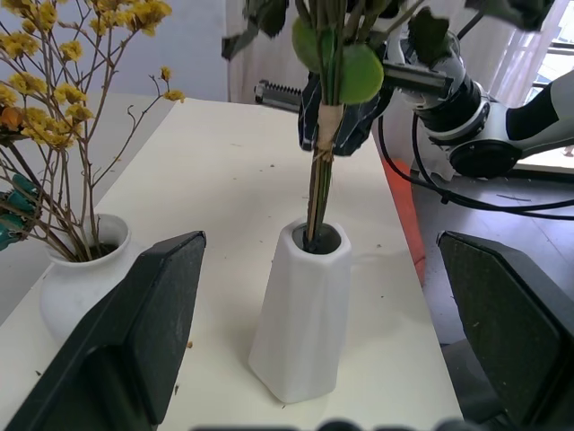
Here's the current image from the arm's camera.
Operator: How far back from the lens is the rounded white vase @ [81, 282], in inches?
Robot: 8.0
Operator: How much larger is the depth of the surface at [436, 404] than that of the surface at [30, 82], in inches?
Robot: 4.6
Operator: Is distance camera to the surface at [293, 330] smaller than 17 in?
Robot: Yes.
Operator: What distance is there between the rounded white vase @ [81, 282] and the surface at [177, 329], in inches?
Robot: 6.2
